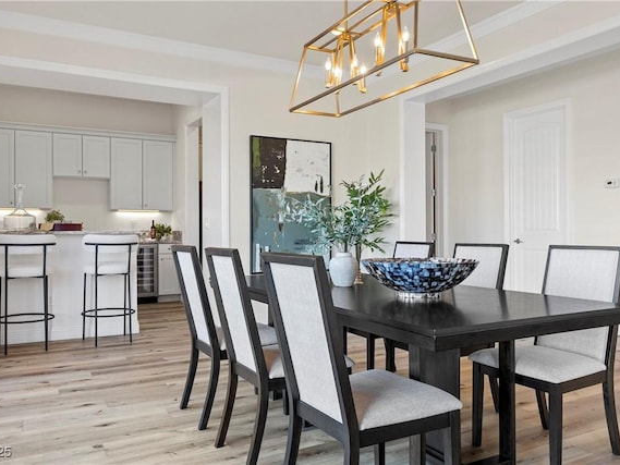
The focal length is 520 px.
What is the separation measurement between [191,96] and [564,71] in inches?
152

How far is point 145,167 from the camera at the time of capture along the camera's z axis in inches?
300

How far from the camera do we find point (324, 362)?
1586 millimetres

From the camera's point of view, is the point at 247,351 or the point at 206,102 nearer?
the point at 247,351

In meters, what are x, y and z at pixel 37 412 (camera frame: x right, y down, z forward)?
(-1.49, 0.98, 2.81)

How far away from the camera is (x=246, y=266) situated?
17.2 ft

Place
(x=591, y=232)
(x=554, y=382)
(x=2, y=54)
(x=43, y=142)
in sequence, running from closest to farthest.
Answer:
(x=554, y=382)
(x=2, y=54)
(x=591, y=232)
(x=43, y=142)

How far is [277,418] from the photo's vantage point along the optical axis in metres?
2.73

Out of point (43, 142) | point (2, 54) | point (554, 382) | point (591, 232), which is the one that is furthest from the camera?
point (43, 142)

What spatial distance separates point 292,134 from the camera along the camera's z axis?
557 centimetres

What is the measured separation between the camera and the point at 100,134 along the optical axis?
7381mm

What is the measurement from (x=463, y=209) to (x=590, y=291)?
447cm

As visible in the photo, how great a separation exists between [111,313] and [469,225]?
4.42 metres

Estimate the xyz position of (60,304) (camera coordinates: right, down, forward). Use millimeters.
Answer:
(-2261, 651, 4658)

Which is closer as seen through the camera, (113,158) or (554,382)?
(554,382)

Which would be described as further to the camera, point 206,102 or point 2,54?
point 206,102

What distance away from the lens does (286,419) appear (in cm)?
270

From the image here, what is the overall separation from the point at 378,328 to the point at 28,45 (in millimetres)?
4126

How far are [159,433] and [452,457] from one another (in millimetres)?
1448

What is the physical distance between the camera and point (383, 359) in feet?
13.2

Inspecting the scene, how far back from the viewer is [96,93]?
16.7ft

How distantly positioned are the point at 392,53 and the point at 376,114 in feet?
2.48

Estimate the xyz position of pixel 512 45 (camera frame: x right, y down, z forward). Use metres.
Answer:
(1.65, -1.52, 4.26)
